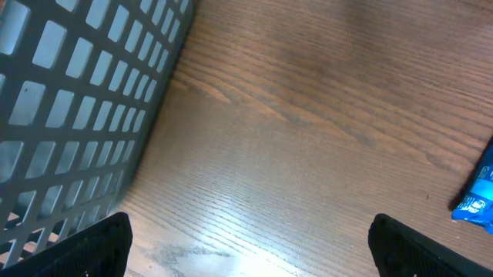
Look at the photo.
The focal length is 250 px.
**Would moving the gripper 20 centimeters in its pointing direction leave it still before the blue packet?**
no

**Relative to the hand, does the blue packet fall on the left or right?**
right

